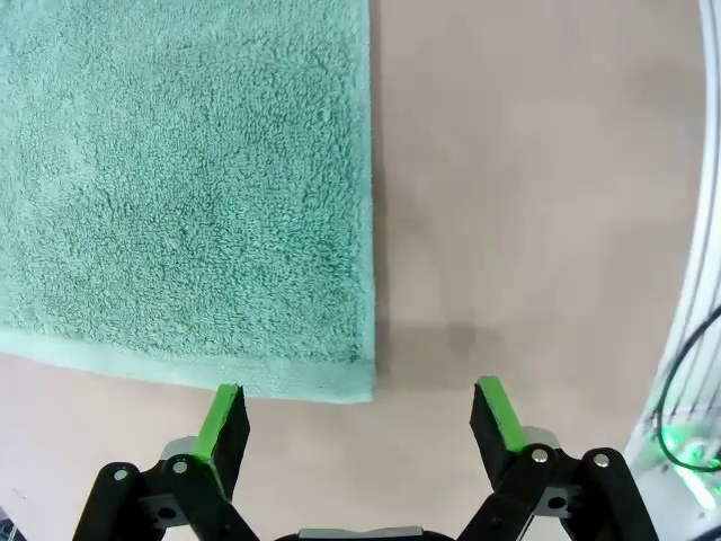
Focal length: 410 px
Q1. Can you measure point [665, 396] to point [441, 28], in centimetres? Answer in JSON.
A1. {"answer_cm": 38.4}

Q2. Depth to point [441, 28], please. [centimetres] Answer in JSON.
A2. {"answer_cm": 11.6}

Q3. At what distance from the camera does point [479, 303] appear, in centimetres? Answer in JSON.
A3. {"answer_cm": 14.8}

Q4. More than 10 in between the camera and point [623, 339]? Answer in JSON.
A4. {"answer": false}

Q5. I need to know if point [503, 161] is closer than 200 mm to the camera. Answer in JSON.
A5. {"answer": true}

